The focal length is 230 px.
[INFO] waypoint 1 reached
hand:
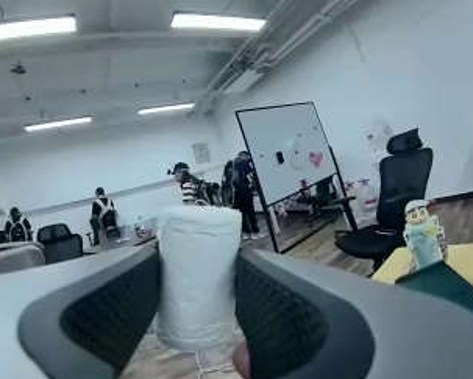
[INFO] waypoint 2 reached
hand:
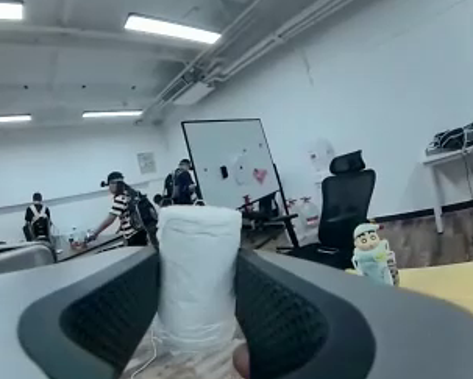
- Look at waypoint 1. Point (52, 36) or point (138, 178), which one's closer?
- Point (52, 36).
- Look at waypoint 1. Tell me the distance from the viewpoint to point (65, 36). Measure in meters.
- About 2.04 metres.
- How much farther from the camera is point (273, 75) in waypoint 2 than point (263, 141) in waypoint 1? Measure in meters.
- 1.25 metres.
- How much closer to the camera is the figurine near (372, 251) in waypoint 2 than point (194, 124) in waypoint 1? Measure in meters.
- 5.07 metres.
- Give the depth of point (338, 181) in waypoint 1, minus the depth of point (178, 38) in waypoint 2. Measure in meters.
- 0.69 metres.
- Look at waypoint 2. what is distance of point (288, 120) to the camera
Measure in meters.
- About 3.37 metres.
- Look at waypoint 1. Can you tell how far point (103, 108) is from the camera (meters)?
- About 4.00 metres.
